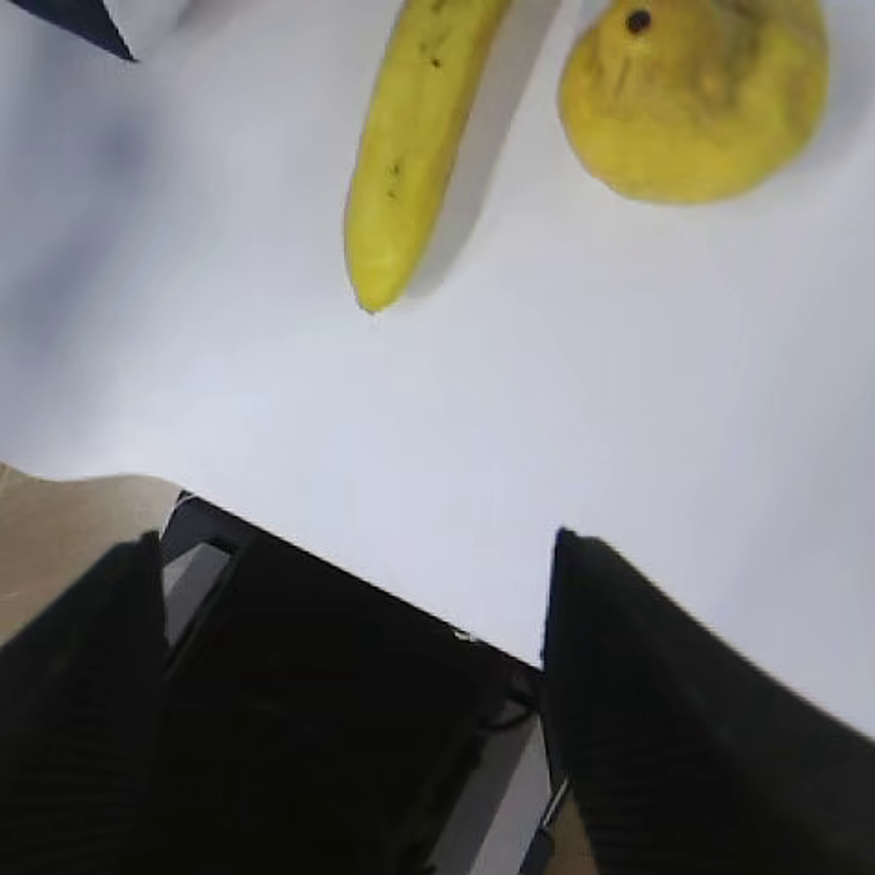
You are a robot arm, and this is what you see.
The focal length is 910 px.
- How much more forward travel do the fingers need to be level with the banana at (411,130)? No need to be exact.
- 19 cm
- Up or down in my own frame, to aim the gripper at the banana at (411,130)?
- up
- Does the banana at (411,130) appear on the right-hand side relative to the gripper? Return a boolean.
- true
